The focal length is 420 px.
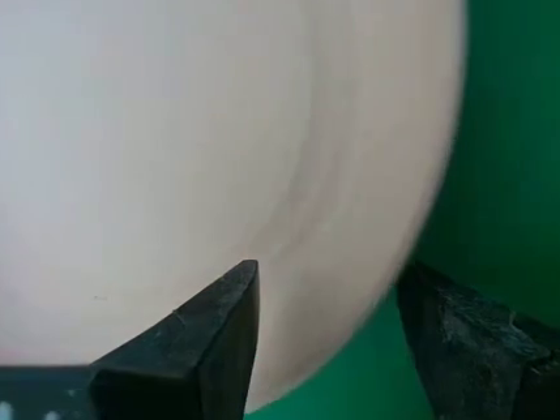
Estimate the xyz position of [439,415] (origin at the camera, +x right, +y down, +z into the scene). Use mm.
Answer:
(32, 41, 83)

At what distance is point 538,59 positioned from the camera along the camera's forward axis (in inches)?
3.72

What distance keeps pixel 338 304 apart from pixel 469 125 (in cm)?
5.4

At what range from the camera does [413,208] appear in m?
0.089

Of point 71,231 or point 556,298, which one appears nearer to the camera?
point 556,298

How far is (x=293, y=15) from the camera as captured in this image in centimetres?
10.9

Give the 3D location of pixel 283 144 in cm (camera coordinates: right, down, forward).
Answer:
(0.1, -1.8, 11.6)

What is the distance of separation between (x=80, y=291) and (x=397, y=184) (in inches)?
4.72

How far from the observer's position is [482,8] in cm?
9.7

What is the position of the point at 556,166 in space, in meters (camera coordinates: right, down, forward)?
(0.065, -0.010, 0.096)

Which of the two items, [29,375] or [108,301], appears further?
[108,301]

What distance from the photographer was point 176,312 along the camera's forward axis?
3.02 inches

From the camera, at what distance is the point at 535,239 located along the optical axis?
100 millimetres

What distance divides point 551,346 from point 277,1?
0.098 meters

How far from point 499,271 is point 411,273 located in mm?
26

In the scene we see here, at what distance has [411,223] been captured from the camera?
89 millimetres

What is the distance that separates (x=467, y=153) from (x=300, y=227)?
46mm

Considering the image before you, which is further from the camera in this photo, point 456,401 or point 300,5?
point 300,5

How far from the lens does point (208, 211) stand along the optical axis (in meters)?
0.129

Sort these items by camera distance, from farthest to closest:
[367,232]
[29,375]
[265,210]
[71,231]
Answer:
1. [71,231]
2. [265,210]
3. [367,232]
4. [29,375]

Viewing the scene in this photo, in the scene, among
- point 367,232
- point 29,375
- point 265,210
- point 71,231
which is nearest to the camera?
point 29,375

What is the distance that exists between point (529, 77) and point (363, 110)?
3.9 centimetres

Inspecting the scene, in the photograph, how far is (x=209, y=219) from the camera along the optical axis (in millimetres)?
129
